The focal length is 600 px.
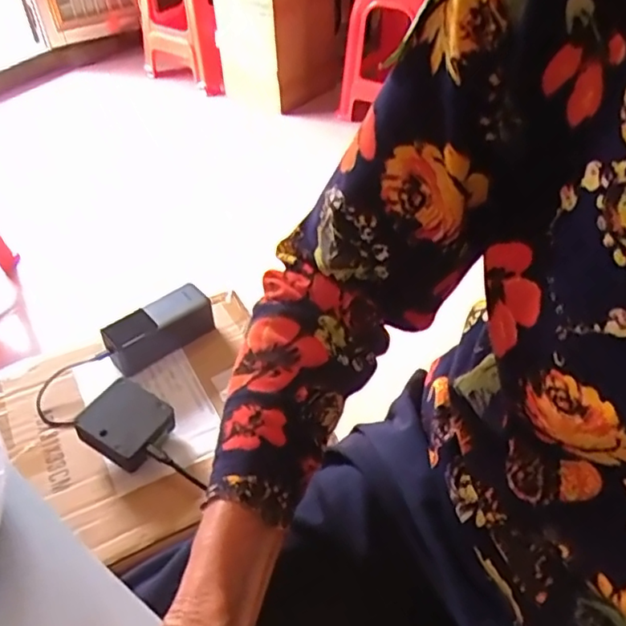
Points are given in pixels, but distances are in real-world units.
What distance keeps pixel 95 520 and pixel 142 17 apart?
2434 mm

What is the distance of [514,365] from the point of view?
301 mm

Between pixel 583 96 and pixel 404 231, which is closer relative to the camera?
pixel 583 96

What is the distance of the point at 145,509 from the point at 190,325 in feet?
0.76

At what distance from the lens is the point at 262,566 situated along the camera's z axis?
271 mm

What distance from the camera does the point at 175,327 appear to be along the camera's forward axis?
72.5 cm

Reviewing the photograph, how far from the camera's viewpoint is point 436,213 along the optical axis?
1.012 feet

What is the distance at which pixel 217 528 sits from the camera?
26.4 centimetres

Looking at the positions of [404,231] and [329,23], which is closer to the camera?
[404,231]

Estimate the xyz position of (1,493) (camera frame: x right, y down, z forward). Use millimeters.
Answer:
(-152, 88, 291)

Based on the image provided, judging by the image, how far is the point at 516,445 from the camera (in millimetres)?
354

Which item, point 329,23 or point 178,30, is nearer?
point 329,23

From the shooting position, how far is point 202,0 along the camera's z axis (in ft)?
7.51

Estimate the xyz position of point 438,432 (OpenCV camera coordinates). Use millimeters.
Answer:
(90, 86, 428)

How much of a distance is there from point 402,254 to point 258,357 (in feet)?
0.32

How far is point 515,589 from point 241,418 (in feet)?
0.64

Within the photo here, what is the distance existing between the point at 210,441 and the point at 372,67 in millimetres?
1848

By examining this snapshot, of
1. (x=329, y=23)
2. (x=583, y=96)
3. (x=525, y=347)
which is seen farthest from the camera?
(x=329, y=23)

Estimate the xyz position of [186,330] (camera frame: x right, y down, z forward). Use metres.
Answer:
(-0.156, 0.021, 0.738)

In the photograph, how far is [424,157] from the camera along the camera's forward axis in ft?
0.98

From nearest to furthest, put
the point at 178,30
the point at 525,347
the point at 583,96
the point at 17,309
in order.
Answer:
the point at 583,96 → the point at 525,347 → the point at 17,309 → the point at 178,30

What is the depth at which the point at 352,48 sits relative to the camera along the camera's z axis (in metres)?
2.11
